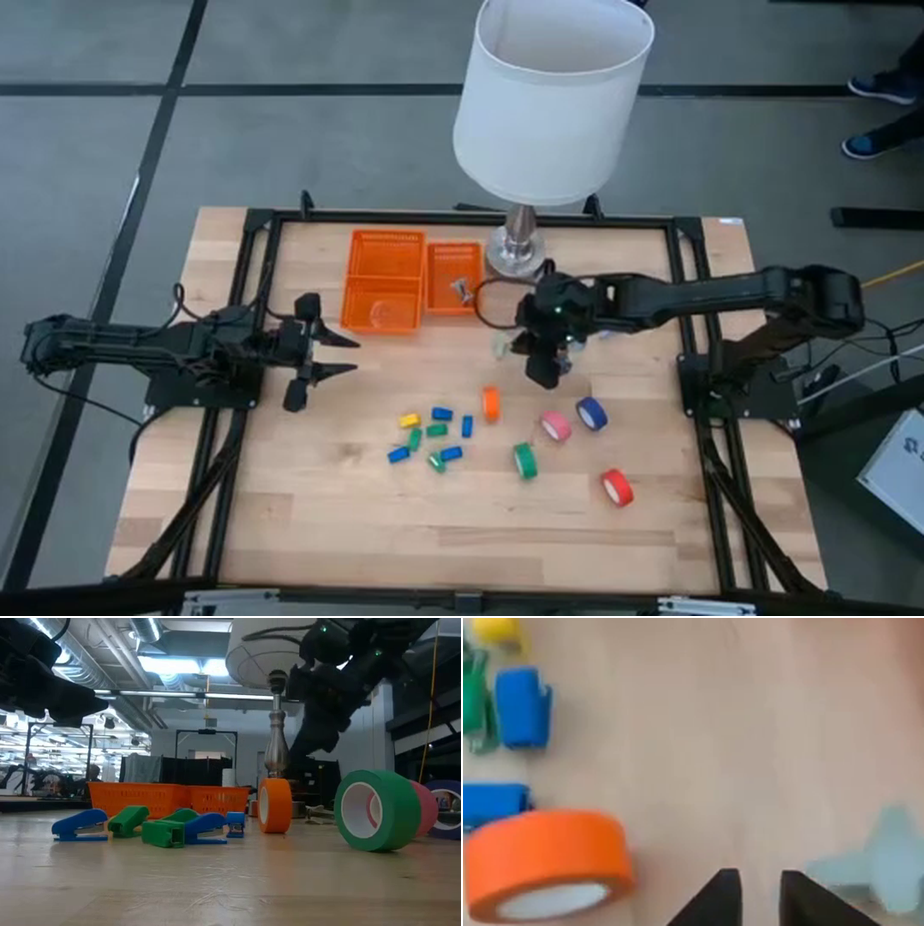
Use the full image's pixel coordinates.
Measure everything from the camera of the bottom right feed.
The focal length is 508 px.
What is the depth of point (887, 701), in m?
0.226
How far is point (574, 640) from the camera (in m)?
0.269
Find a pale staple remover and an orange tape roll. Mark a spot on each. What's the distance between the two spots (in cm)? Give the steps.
Pale staple remover: at (892, 865), depth ≈ 18.4 cm
Orange tape roll: at (545, 865), depth ≈ 16.6 cm
Offset across the image ≈ 12.0 cm
Depth offset = 18.4 - 16.6 = 1.8 cm
Distance = √(offset across the image² + depth offset²) = √(12.0² + 1.8²) = 12.1 cm
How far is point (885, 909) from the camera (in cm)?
19.8
